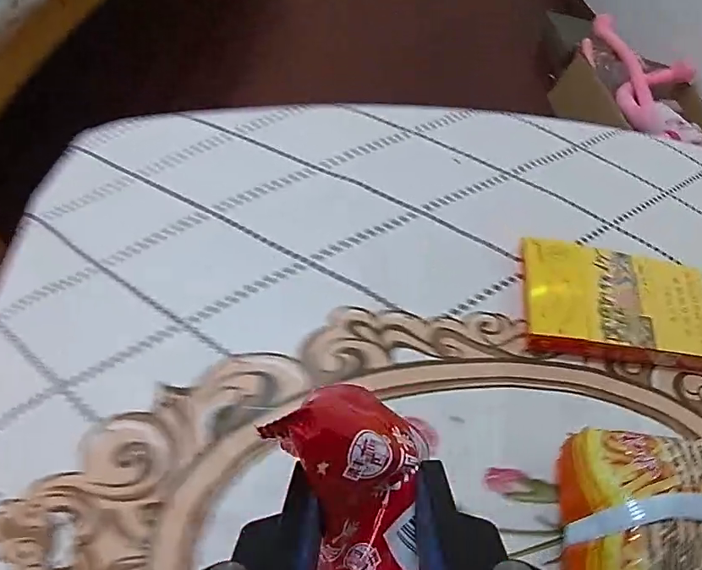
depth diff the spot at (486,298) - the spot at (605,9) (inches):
-37
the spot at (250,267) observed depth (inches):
10
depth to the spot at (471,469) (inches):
7
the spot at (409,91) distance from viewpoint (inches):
41
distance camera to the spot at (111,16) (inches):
54
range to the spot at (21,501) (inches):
7
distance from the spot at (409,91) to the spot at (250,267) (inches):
36
